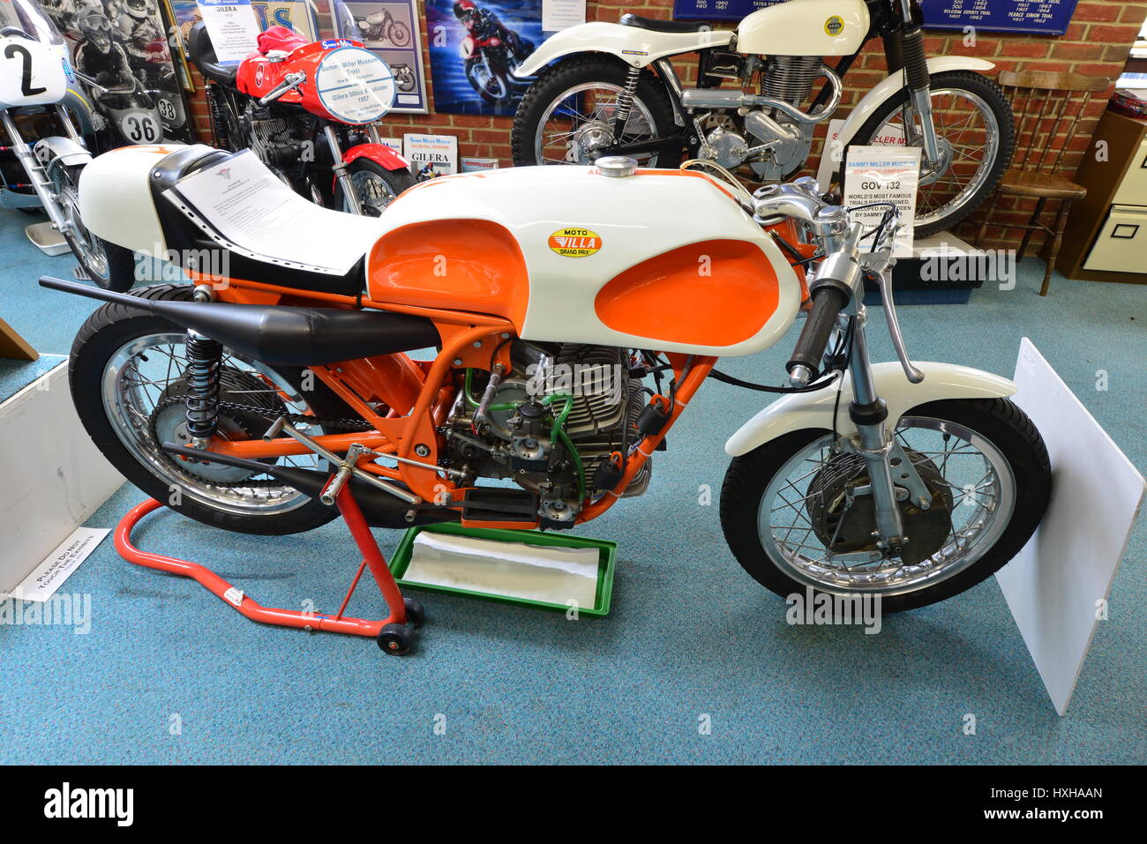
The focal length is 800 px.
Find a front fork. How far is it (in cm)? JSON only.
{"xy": [875, 428], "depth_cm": 127.7}
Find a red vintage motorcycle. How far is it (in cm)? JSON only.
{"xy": [308, 115], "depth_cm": 272.2}
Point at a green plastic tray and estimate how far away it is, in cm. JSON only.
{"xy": [514, 535], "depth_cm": 172.5}
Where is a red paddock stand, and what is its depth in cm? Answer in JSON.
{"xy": [336, 623], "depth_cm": 151.5}
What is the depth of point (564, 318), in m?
1.173
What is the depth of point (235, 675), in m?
1.465
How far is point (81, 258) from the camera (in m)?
2.798
